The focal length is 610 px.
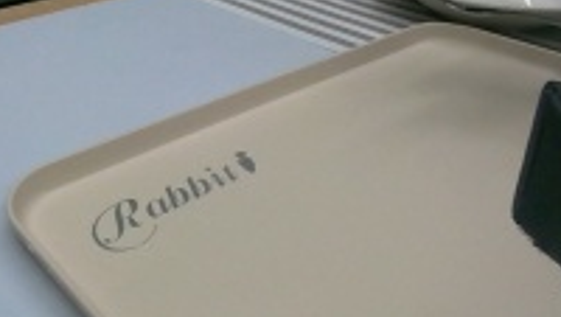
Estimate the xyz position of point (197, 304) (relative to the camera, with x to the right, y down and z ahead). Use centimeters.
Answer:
(-3.3, 5.7, 24.1)

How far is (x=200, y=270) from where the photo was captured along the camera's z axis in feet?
0.84

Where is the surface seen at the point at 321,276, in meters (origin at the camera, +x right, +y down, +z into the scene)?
(0.016, 0.049, 0.262)

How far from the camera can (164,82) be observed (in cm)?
41.3

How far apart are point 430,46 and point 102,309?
0.35 metres

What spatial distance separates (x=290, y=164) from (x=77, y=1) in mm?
339

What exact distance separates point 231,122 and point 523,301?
7.09 inches

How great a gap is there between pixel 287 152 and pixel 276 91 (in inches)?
2.59

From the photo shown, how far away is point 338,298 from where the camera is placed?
0.829ft

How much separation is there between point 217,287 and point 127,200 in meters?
0.07

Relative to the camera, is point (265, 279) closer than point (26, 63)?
Yes

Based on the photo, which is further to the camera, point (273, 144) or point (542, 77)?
point (542, 77)

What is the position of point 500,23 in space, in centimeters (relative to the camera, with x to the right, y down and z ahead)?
(17.4, -10.9, 52.1)

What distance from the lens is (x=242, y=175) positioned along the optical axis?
12.63 inches

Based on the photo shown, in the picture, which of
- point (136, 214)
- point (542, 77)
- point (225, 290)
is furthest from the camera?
point (542, 77)

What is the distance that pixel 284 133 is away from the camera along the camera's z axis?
362mm

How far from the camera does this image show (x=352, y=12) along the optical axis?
560 mm

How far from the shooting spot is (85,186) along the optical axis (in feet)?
0.98

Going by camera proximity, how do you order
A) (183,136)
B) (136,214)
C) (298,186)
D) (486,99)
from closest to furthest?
(136,214) → (298,186) → (183,136) → (486,99)

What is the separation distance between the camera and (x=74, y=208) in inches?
11.16

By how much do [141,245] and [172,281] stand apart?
0.03m

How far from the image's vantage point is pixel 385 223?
0.974 feet

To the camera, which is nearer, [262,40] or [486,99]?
[486,99]
